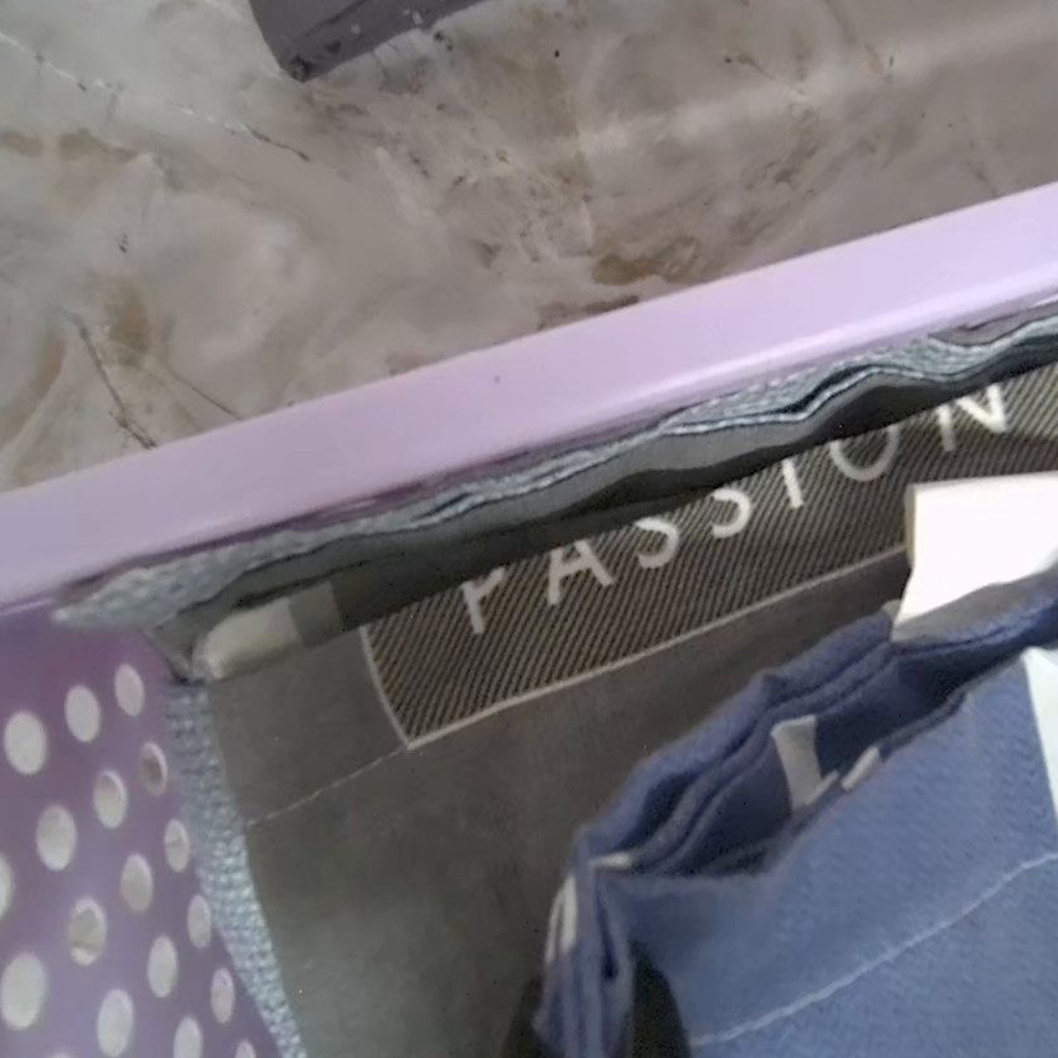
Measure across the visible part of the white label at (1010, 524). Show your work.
Real size ≈ 1.4 cm
Edge pixels: (993, 477), (1030, 578)
Size in the image = √((1030 - 993)² + (578 - 477)²) = 108 px
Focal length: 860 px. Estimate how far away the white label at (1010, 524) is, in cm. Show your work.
Distance from the camera = focal length × real size / size in the image = 860 × 1.4 / 108 = 11.1 cm
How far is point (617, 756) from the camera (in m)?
0.127
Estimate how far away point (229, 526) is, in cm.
10.3
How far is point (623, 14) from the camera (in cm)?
18.0
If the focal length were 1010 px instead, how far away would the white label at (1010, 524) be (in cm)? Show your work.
Distance from the camera = focal length × real size / size in the image = 1010 × 1.4 / 108 = 13.1 cm
